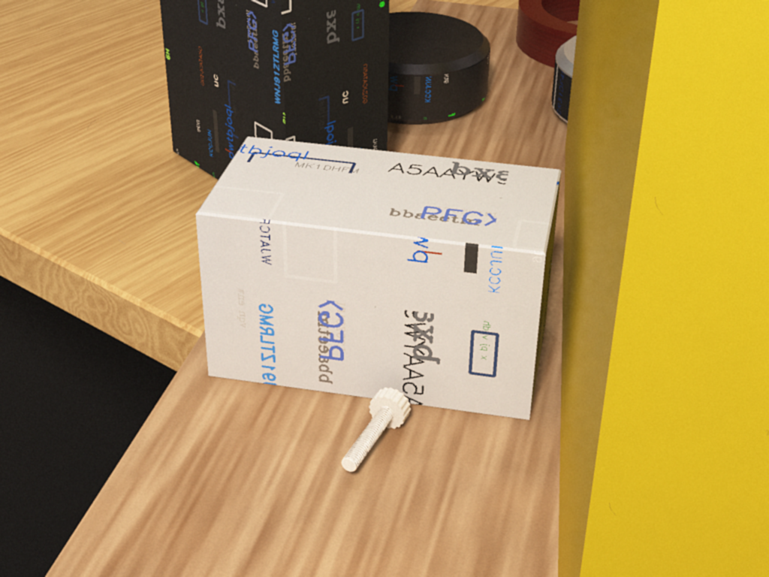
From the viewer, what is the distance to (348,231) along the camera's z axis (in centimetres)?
44.3

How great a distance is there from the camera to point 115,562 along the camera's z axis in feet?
1.343

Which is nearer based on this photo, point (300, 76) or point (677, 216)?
point (677, 216)

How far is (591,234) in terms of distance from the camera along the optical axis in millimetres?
376

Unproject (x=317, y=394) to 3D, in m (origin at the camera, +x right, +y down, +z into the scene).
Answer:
(-0.026, 0.041, 0.485)

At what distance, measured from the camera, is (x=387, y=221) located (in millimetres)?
448

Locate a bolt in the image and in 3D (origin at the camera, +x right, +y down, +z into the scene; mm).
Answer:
[383,415], at (0, 46, 458)

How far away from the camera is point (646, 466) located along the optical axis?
0.948ft

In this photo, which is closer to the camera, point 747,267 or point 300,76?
point 747,267

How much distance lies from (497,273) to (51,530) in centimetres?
83.7

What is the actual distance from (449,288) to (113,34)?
1.386 feet

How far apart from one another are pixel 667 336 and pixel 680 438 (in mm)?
28

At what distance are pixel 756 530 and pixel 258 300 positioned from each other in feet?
0.736

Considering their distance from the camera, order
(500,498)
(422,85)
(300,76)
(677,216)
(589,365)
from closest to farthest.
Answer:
1. (677,216)
2. (589,365)
3. (500,498)
4. (300,76)
5. (422,85)

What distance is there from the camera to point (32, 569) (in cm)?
116.3

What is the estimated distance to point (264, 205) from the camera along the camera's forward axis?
0.457 m

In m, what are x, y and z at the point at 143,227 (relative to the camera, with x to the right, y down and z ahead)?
(-0.113, -0.029, 0.590)

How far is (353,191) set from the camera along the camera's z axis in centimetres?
46.6
